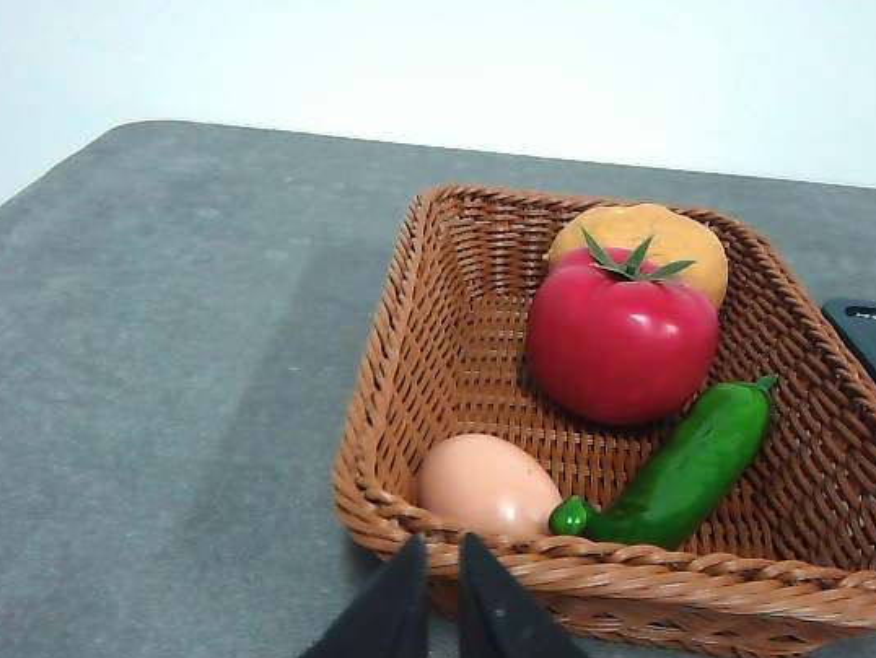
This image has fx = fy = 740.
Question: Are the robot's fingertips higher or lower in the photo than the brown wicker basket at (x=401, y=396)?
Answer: lower

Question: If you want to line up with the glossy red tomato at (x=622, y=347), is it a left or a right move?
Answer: right

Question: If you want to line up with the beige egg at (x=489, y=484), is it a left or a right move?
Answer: right

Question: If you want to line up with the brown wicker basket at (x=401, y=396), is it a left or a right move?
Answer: left

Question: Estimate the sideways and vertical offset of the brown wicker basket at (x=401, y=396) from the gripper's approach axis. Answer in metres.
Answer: 0.017m to the left; 0.030m down

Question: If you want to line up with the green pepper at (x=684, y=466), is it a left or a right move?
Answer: right

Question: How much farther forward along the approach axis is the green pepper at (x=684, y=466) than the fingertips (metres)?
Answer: 0.142m

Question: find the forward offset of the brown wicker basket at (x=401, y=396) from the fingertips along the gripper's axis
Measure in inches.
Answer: 5.8in

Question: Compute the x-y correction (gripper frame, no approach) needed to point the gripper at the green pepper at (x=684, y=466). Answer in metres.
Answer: 0.089m to the right; 0.056m down

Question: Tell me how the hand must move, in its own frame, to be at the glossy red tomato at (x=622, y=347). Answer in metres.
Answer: 0.071m to the right; 0.022m down; 0.180m forward

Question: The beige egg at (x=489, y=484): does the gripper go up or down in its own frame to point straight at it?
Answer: down

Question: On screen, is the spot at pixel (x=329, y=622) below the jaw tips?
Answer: yes

